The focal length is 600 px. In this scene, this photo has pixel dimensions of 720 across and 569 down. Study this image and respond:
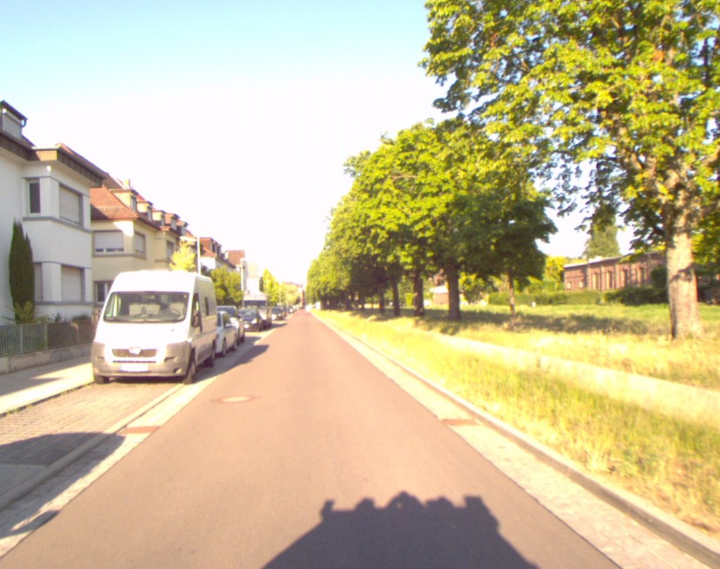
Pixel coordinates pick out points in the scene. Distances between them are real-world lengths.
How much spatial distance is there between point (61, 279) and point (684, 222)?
19.6 m

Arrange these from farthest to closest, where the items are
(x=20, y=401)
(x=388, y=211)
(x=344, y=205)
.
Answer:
(x=344, y=205) → (x=388, y=211) → (x=20, y=401)

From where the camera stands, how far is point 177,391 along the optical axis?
474 inches

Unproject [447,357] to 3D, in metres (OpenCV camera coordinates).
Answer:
(2.26, 2.01, 16.57)

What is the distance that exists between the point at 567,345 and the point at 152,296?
12.3 meters

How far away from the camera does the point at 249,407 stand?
32.6 ft

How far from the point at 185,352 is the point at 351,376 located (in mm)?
4588

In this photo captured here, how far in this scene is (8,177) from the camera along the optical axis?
19.8 metres

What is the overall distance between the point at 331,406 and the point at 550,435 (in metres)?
4.01

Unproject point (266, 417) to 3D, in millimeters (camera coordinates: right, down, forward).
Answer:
(-1472, 2038, 8980)

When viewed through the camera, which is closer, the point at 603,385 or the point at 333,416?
the point at 333,416

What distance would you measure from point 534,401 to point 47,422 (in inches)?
296

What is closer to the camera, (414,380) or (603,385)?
(603,385)

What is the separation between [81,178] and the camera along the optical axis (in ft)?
76.7

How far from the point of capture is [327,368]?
16.4 metres

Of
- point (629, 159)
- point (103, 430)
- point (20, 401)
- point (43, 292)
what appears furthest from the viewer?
point (43, 292)

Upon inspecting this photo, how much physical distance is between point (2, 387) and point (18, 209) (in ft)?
35.6

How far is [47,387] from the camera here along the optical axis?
467 inches

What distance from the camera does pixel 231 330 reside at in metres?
20.1

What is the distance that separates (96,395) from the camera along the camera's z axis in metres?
11.3

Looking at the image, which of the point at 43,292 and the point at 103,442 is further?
the point at 43,292

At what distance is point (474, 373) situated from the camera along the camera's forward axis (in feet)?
44.1

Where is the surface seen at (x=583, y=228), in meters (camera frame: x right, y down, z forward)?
(6.38, -1.58, 18.29)
